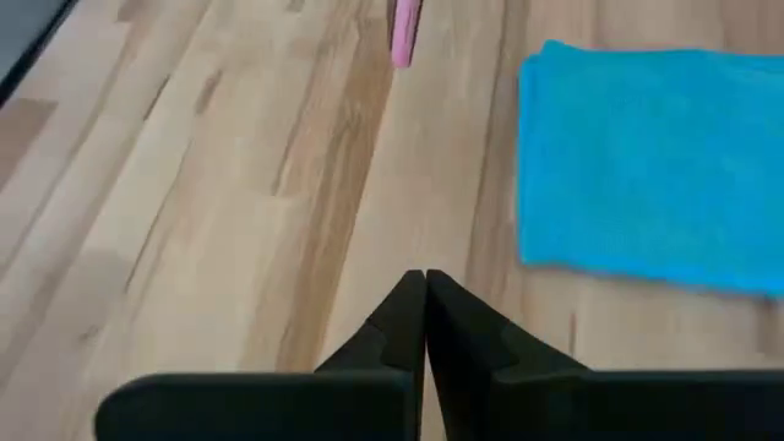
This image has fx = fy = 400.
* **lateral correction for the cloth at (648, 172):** Right
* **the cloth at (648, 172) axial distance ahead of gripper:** 0.11 m
